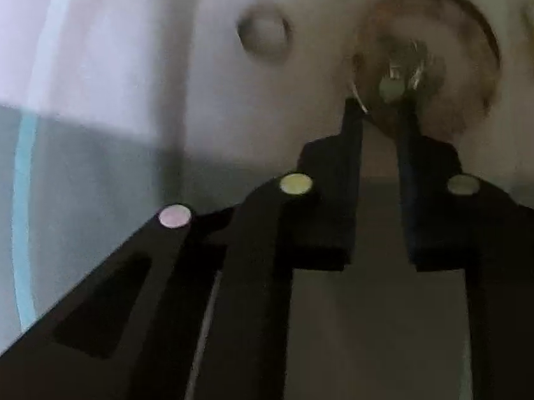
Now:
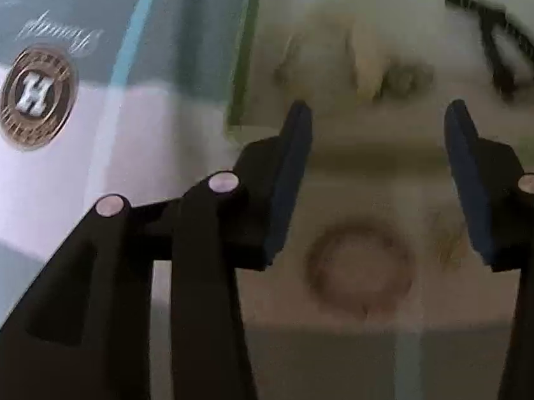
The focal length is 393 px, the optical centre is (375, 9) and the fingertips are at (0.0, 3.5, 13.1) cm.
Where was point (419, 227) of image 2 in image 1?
[503, 22]
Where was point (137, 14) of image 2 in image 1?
out of view
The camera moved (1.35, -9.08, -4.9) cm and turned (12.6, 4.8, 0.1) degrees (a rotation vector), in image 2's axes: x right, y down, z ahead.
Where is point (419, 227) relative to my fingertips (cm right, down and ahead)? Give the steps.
Match in image 1: (503, 22)
Lens distortion: too large to triangulate
Depth ≈ 20.4 cm
Right of the camera ≈ 2.6 cm
Down from the camera ≈ 12.8 cm
From the fingertips = (right, down, depth) − fingertips = (2.6, 12.8, 20.4) − (0.0, 3.5, 13.1) = (2.6, 9.3, 7.3) cm
Between the fingers? no
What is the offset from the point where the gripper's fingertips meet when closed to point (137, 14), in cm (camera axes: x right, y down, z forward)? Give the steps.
Match in image 1: out of view, so can't triangulate
Depth ≈ 25.8 cm
Right of the camera ≈ -18.0 cm
Down from the camera ≈ 0.3 cm
From the fingertips = (right, down, depth) − fingertips = (-18.0, 0.3, 25.8) − (0.0, 3.5, 13.1) = (-18.0, -3.2, 12.7) cm
Between the fingers? no
